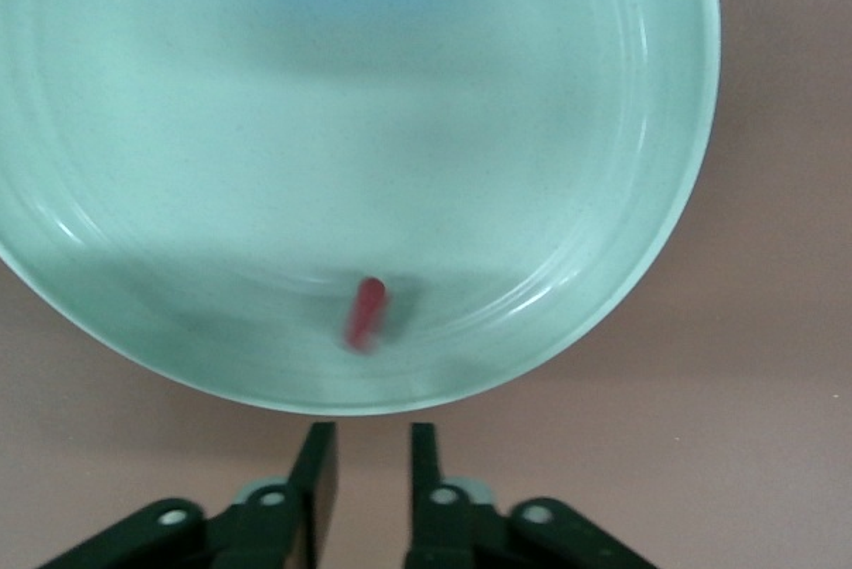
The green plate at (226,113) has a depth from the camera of 0.156 m.
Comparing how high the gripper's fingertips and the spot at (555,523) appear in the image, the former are higher.
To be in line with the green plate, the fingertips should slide 0.041 m left.
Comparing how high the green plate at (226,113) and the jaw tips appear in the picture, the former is higher.
